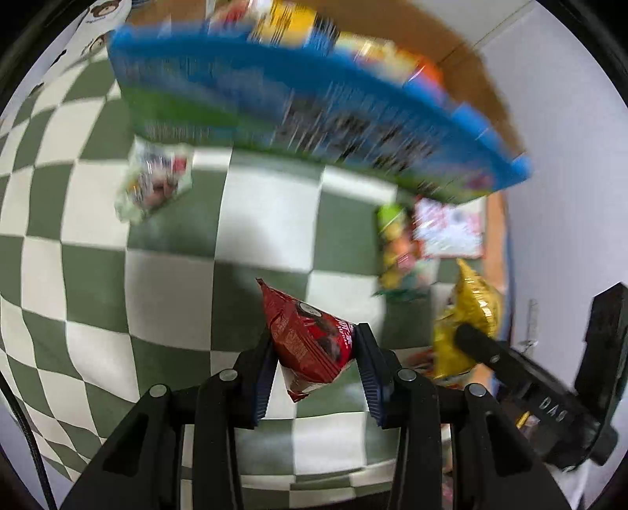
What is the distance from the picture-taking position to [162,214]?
15.7 cm

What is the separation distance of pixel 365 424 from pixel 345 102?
0.290m

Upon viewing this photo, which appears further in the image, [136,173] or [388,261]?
[388,261]

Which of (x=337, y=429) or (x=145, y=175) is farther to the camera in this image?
(x=337, y=429)

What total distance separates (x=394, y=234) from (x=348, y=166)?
0.075 metres

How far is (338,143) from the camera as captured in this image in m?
0.167

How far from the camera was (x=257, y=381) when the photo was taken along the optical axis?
0.253 feet

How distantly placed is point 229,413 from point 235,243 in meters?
0.136

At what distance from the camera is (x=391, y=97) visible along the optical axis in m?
0.111

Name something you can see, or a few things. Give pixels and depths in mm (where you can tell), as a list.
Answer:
- blue cardboard box (314, 109): 130 mm
- colourful fruit-print bag (397, 251): 213 mm
- green-and-white checkered tablecloth (176, 274): 164 mm
- red snack packet (309, 341): 99 mm
- small clear-wrapped packet (155, 180)

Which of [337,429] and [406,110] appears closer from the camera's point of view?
[406,110]

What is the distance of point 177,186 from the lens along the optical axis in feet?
0.523

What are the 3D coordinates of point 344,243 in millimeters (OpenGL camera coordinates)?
(26, 21, -205)

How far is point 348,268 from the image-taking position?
20.6 cm

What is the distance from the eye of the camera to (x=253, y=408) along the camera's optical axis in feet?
0.219

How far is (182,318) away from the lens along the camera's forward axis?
6.57 inches

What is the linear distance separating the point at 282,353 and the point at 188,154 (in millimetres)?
169

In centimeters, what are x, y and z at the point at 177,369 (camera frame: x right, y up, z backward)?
(-11.4, -8.5, -16.5)
